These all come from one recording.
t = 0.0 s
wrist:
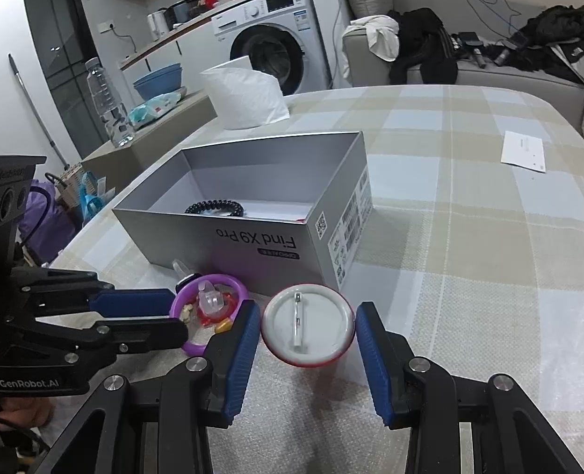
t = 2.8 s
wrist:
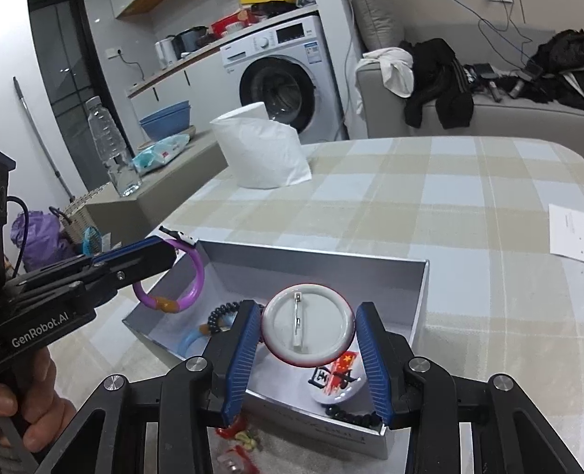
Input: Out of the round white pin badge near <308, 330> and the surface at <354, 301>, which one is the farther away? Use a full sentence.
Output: When the round white pin badge near <308, 330> and the surface at <354, 301> are compared by camera distance, the farther is the surface at <354, 301>.
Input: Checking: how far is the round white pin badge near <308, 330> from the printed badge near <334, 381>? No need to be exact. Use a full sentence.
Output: The estimated distance from the printed badge near <334, 381> to the round white pin badge near <308, 330> is 6 cm.
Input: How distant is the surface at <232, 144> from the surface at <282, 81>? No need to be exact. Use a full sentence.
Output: A straight line from the surface at <282, 81> to the surface at <232, 144> would be 115 cm long.
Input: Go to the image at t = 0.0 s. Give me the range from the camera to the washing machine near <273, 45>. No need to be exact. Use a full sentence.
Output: Relative to the camera, the washing machine near <273, 45> sits at a depth of 129 cm.
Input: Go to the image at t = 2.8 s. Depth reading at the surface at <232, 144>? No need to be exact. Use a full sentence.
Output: The surface at <232, 144> has a depth from the camera of 44 cm.
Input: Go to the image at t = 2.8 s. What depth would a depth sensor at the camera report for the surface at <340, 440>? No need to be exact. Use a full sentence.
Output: From the lens, the surface at <340, 440> is about 11 cm away.
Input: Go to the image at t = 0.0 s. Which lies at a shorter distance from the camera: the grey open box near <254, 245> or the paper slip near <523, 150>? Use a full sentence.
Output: Of the grey open box near <254, 245> and the paper slip near <523, 150>, the shallower in depth is the grey open box.
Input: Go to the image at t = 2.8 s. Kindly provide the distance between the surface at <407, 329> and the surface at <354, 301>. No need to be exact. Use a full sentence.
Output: distance from the surface at <407, 329> to the surface at <354, 301> is roughly 4 cm
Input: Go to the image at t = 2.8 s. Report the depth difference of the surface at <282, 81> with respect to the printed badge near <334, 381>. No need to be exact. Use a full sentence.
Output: The depth gap between the printed badge near <334, 381> and the farther surface at <282, 81> is 122 cm.
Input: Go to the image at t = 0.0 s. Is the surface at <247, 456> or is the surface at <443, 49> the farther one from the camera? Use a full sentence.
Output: When the surface at <247, 456> and the surface at <443, 49> are compared by camera distance, the farther is the surface at <443, 49>.
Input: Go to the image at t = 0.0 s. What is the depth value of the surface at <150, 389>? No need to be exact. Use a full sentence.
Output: The distance from the camera to the surface at <150, 389> is 7 cm.
